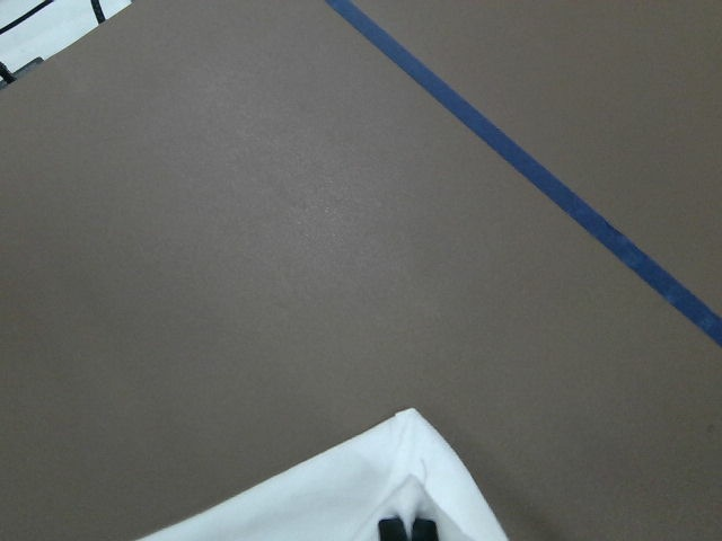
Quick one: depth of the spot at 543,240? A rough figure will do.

About 23 cm.

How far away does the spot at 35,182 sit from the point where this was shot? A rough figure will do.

About 26 cm.

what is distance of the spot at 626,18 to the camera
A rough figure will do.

About 27 cm.

